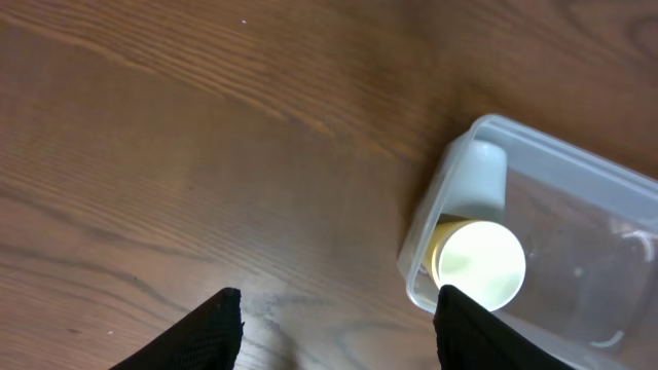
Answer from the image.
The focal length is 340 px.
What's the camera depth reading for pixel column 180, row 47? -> 38.6 cm
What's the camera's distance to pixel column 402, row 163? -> 39.2 cm
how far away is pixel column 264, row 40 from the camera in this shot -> 38.9 cm
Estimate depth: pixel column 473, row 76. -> 39.5 cm
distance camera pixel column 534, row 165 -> 38.2 cm
